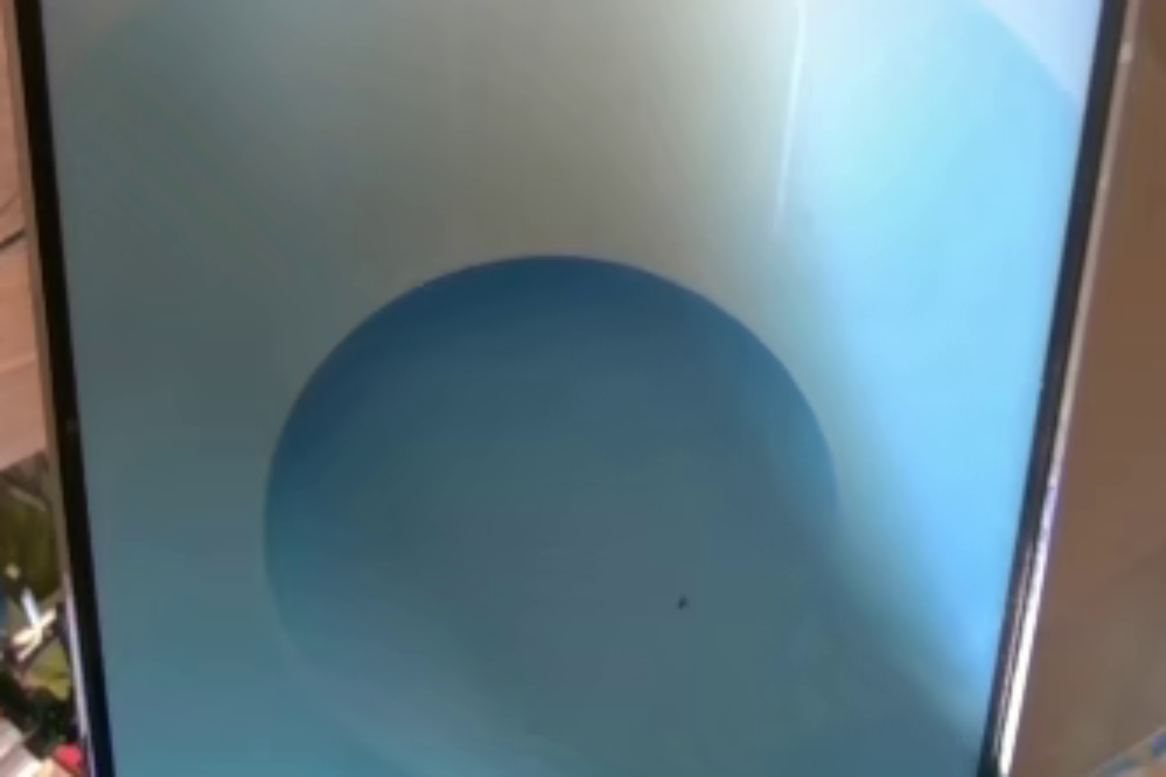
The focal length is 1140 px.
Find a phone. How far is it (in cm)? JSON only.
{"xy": [561, 148], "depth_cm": 7.2}
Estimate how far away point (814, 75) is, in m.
0.070
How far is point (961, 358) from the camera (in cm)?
7.6
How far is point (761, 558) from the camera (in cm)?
8.0
